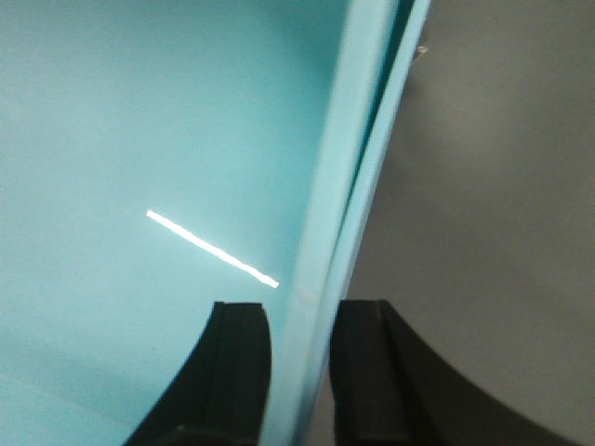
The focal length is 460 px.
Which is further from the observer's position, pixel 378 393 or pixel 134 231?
pixel 134 231

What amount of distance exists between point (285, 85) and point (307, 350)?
0.534ft

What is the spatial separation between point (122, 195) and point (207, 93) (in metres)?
0.06

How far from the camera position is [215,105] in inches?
8.85

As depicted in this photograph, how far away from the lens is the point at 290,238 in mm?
249

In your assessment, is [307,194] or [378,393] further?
[307,194]

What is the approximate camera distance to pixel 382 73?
0.12 metres

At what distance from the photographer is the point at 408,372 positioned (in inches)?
3.19

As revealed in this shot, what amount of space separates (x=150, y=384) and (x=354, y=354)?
165 millimetres

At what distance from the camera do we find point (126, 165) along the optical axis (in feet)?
0.70

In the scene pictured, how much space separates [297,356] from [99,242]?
0.14 m

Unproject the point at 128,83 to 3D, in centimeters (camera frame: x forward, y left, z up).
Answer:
(20.7, 7.5, 5.6)

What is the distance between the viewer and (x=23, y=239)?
0.695 feet

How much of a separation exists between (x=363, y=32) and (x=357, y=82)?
0.01 metres

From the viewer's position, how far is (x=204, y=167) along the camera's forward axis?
0.23m

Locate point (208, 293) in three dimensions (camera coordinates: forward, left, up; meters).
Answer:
(0.235, 0.045, -0.044)

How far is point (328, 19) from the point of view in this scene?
0.783ft

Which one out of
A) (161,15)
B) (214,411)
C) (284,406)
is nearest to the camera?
(214,411)

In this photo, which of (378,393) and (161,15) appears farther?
(161,15)

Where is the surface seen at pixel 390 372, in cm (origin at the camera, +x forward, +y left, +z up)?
(8.7, -1.8, -3.1)

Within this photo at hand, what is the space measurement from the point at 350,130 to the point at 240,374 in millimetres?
62

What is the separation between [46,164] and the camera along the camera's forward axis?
209mm

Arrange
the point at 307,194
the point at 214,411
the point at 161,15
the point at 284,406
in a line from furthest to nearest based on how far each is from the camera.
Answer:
the point at 307,194 > the point at 161,15 > the point at 284,406 > the point at 214,411
